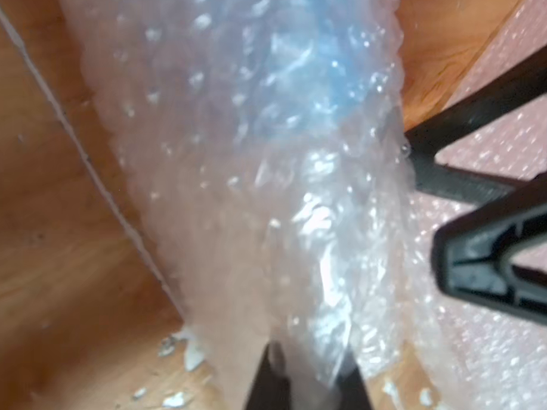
Depth reading at the point at (67, 102), in inches? Roughly is fine.
Answer: approx. 4 inches
Give me the direct distance from the point at (440, 174) to the point at (469, 65). (in inches) Roughly is fine.
Answer: approx. 5 inches
Estimate, in the real 3D scene, the distance from the point at (104, 394) to the point at (490, 30). (in inches) Roughly is fine.
Answer: approx. 11 inches
